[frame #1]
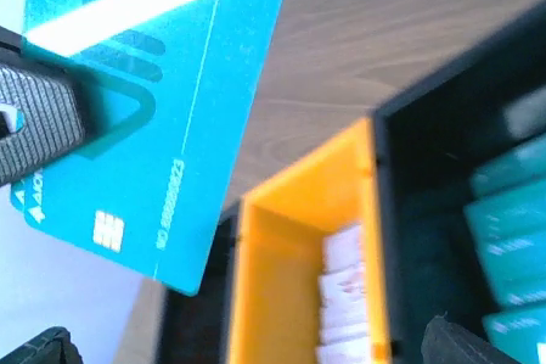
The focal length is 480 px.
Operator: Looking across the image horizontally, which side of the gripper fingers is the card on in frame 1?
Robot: Left.
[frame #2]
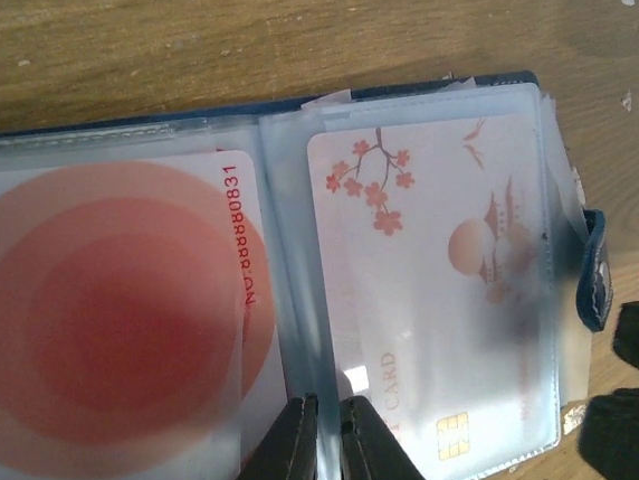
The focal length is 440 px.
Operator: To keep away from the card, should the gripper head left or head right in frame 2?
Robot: Left.
